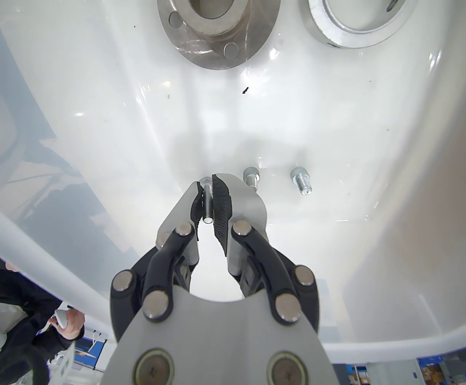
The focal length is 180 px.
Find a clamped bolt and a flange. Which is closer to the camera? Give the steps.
Clamped bolt: at (207, 206), depth: about 12.1 cm
Flange: at (218, 41), depth: about 8.0 cm
Compare the depths: 8.0 < 12.1
Answer: flange
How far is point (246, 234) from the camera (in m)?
0.084
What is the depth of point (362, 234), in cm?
16.0
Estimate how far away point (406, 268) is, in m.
0.183
